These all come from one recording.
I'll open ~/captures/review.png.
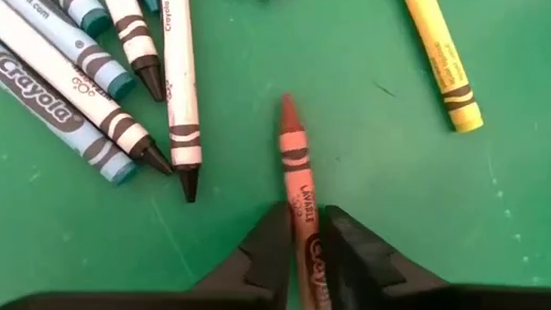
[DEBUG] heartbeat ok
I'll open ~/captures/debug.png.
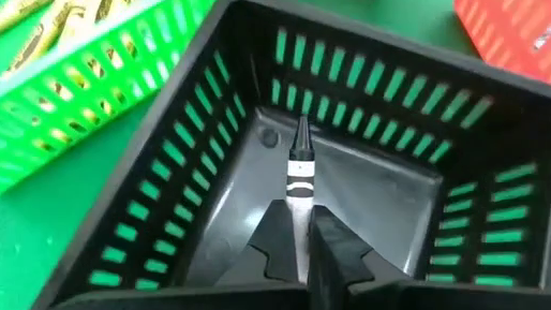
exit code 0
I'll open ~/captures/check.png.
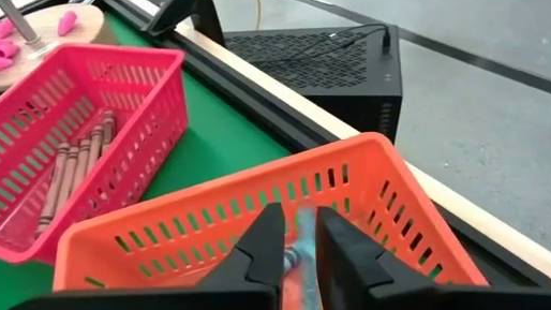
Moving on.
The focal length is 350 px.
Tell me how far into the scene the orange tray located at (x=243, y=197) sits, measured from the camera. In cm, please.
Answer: Its depth is about 16.7 centimetres.
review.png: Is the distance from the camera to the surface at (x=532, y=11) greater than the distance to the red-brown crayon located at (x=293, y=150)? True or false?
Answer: True
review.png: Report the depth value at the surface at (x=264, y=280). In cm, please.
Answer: 6.2 centimetres.
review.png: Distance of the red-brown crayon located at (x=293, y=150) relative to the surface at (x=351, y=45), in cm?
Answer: Approximately 4.1 centimetres.
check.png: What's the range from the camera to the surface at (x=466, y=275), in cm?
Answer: I'd say 11.8 centimetres.
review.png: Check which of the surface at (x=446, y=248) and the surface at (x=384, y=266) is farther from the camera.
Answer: The surface at (x=446, y=248) is further away.
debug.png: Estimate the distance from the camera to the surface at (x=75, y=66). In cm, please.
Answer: Roughly 13.3 centimetres from the viewpoint.
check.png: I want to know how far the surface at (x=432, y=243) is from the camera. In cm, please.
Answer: That's 13.5 centimetres.
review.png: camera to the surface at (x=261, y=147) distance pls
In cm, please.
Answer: Depth: 10.9 centimetres.
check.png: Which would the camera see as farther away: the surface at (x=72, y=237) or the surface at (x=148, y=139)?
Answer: It's the surface at (x=148, y=139).
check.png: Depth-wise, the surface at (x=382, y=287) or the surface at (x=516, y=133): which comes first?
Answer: The surface at (x=382, y=287) is the nearer one.
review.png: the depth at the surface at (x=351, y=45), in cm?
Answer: That's 11.4 centimetres.
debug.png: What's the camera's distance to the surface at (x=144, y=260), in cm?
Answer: Around 11.0 centimetres.
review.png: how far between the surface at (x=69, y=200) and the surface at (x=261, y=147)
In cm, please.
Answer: 6.0 centimetres or so.
